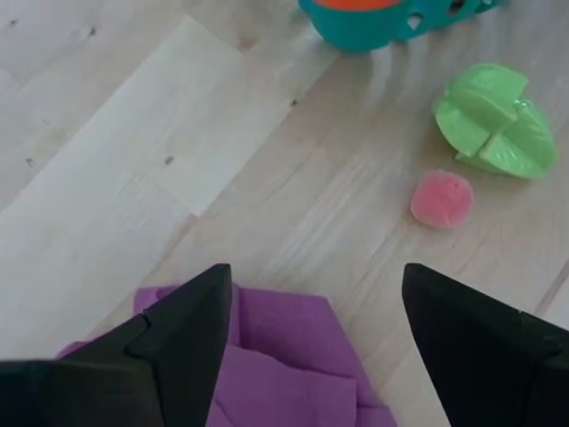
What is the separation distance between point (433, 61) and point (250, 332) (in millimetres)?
203

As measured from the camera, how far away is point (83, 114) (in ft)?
0.78

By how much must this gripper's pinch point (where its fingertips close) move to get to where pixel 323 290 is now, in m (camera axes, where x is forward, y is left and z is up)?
(0.111, -0.011, -0.024)

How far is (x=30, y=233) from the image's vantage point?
22.3 cm

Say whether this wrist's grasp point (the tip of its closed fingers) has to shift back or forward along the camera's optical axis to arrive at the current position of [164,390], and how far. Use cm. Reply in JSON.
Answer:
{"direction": "back", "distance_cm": 4.7}

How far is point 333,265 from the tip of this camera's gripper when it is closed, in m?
0.12

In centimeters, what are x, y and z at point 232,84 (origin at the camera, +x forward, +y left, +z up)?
(24.2, 3.3, 8.1)

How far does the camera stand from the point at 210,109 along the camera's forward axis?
9.41 inches

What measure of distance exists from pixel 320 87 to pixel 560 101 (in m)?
0.15

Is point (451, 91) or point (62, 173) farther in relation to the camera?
point (62, 173)

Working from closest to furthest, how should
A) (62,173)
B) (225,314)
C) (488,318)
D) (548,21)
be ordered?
(488,318) → (225,314) → (62,173) → (548,21)

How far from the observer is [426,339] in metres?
0.09

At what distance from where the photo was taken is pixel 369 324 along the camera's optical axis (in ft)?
0.71

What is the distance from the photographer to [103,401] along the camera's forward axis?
0.151ft

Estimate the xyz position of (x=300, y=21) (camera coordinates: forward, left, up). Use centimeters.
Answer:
(25.1, -1.0, 12.5)

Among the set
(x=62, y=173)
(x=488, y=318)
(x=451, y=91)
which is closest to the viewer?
(x=488, y=318)

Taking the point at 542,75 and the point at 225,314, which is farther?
the point at 542,75

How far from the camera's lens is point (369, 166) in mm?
234

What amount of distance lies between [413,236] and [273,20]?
0.17 meters

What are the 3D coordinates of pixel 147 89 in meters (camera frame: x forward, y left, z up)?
(0.240, 0.086, 0.077)

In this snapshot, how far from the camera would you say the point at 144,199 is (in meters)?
0.23

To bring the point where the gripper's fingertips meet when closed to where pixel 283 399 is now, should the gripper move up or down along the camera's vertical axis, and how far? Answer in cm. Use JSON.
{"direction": "down", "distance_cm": 6.1}

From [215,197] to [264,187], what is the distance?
30 mm

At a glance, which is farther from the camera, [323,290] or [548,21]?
[548,21]

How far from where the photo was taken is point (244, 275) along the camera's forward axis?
0.22 meters

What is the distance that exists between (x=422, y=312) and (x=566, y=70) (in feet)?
0.81

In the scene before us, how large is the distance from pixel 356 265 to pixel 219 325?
144mm
